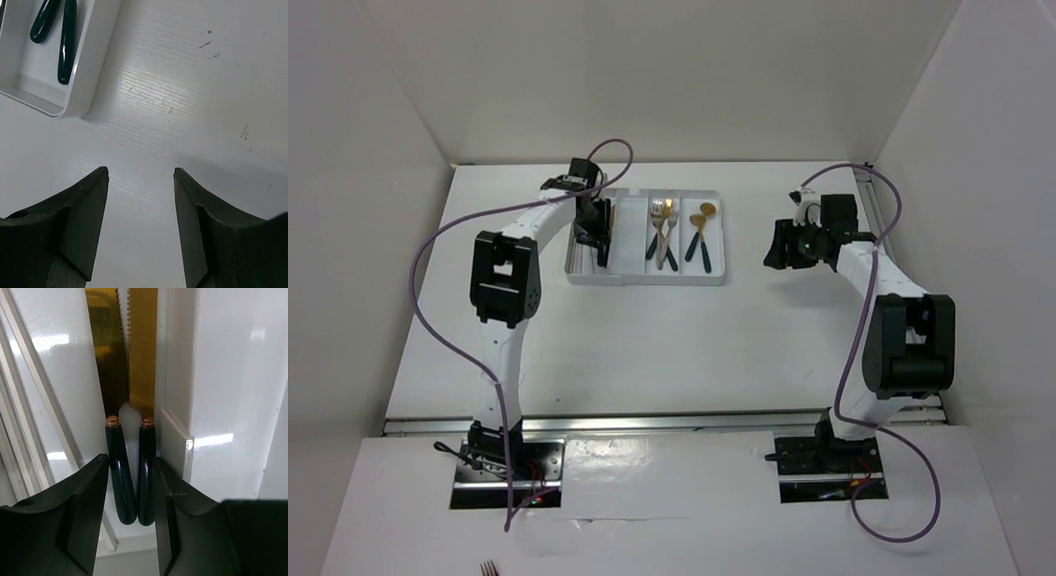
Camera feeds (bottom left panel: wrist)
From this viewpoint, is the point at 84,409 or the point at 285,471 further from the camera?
the point at 285,471

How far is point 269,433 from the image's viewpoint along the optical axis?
16.5 centimetres

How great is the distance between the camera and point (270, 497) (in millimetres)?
176

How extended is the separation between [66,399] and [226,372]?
0.09 meters

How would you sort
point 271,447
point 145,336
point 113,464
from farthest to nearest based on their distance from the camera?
point 271,447 → point 113,464 → point 145,336

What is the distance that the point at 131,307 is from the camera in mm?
114

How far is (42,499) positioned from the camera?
7.7cm

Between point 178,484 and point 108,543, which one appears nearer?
point 178,484

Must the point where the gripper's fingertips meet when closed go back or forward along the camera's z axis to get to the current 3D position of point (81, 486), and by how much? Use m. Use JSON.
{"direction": "back", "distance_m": 0.057}

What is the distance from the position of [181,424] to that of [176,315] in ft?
0.18

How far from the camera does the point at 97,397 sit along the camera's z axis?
5.28 inches

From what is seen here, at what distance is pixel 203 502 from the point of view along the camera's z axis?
76 millimetres

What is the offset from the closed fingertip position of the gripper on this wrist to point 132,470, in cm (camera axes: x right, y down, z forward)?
(0.2, 0.8, 1.0)

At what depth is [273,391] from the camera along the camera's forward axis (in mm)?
151

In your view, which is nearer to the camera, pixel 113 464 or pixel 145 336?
pixel 145 336

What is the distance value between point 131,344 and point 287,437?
11.6cm

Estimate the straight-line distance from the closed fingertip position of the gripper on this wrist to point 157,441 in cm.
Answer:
2.2

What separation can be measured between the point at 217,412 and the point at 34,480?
0.411ft

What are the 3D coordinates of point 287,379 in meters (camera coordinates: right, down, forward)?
(0.090, -0.033, 0.149)

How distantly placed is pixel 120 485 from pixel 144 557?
0.10 m

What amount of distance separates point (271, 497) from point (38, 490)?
6.54 inches

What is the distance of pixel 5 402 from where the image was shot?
4.91 inches

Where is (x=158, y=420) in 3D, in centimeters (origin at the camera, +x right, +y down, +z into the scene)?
(0.9, -0.7, 14.7)

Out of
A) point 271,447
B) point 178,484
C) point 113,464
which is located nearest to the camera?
point 178,484

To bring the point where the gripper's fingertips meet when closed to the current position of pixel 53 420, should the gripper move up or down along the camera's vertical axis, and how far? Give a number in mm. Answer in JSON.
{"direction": "up", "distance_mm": 25}

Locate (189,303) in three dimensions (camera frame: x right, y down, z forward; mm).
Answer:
(21, -59, 109)

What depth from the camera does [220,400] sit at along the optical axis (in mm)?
147
